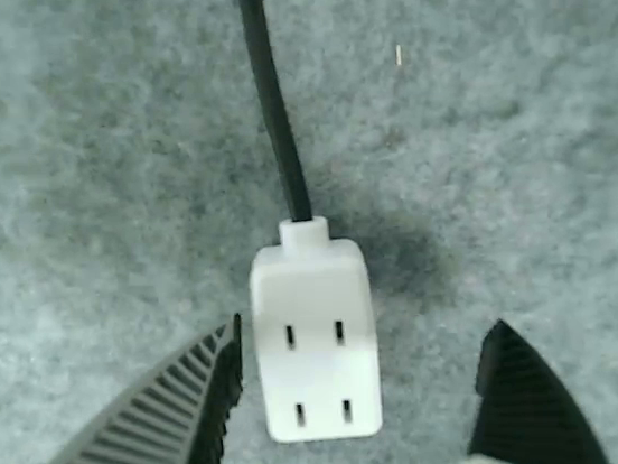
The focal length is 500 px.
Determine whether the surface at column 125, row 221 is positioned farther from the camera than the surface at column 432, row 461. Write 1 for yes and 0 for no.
0

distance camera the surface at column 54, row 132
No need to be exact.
~124 mm

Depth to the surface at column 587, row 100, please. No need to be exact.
~116 mm

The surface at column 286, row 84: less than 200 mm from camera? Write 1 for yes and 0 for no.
1

